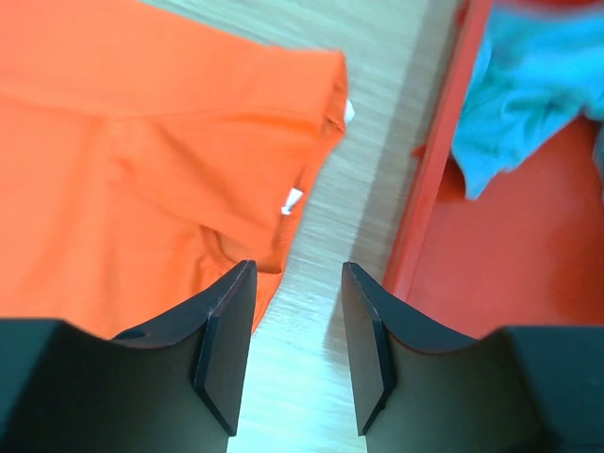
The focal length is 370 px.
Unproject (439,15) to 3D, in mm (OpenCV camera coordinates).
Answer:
(136, -211, 367)

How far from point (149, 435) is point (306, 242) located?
278 mm

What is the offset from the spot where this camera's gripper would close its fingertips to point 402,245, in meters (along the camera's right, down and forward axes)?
(0.076, -0.003, 0.123)

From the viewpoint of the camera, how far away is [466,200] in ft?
1.15

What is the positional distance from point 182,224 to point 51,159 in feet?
0.40

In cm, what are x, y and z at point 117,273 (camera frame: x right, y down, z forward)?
(-15.7, 4.0, 30.9)

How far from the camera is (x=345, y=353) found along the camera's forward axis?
0.33m

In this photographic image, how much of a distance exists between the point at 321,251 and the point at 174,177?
144 millimetres

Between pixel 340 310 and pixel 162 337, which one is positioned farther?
pixel 340 310

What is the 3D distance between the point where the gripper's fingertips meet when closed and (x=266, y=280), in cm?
16.8

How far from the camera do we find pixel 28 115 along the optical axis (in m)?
0.31

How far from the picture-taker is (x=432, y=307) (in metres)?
0.34

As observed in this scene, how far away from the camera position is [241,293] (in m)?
0.12

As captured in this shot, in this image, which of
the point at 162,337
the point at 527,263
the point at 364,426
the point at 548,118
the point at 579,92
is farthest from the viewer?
the point at 527,263

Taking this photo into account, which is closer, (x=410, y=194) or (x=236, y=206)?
(x=236, y=206)

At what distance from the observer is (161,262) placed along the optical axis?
1.035ft

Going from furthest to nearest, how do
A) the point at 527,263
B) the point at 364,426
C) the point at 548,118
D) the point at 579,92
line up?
1. the point at 527,263
2. the point at 548,118
3. the point at 579,92
4. the point at 364,426

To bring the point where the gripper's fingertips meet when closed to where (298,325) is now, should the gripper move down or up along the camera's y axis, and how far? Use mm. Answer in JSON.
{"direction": "down", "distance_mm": 70}

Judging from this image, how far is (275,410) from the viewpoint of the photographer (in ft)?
1.05

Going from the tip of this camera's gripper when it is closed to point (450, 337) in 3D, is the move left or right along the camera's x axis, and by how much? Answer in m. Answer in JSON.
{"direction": "right", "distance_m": 0.033}

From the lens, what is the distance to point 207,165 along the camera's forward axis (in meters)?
0.32

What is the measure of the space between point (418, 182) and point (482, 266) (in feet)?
0.42

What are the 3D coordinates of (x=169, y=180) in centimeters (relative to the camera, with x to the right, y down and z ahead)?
(-11.6, -3.9, 31.8)

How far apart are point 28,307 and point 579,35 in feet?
1.68

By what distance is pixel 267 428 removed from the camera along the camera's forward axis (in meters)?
0.32

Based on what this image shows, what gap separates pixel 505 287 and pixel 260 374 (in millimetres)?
244

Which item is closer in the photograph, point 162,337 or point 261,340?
point 162,337
